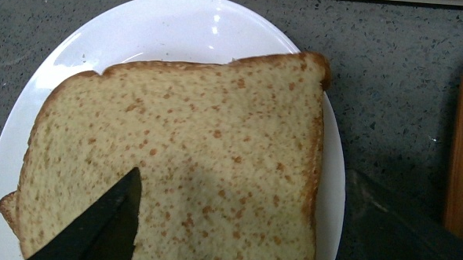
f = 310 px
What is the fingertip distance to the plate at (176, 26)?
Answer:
0.124 metres
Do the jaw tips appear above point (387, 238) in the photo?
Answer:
yes
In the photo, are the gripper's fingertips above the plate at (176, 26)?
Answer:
no
